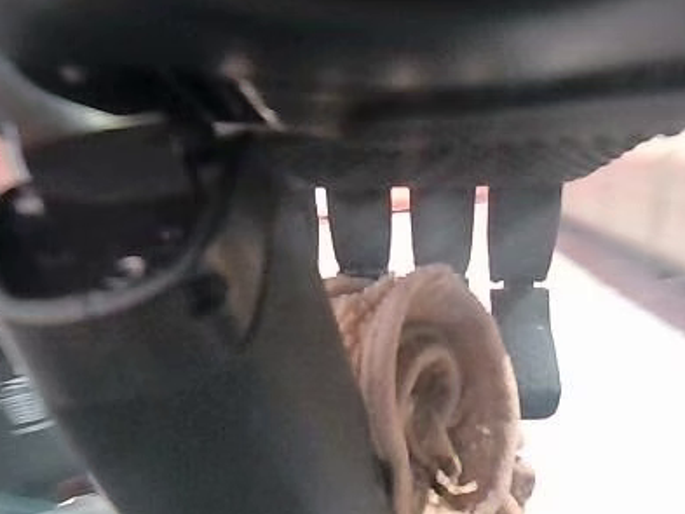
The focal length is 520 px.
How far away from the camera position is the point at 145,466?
6.2 centimetres

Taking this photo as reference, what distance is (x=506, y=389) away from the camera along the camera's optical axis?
0.092 m

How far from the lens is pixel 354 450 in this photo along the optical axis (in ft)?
0.239

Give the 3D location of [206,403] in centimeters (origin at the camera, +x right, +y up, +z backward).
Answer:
(-1.5, -1.7, -5.9)

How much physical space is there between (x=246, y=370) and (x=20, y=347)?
23mm

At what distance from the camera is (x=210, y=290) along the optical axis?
0.055 metres

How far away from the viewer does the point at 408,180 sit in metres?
0.073

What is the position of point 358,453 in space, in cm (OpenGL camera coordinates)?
(0.2, -2.9, -7.4)

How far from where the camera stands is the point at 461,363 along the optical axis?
0.093 m

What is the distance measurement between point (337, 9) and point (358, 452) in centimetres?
5.5

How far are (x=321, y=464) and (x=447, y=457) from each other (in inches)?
1.19

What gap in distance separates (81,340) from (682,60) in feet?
0.214

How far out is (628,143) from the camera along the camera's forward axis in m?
0.062

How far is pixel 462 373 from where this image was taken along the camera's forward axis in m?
0.093

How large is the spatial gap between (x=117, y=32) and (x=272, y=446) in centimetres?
4.6

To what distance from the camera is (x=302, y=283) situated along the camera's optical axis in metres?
0.065

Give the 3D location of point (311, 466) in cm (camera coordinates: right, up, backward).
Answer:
(-0.4, -2.8, -6.7)
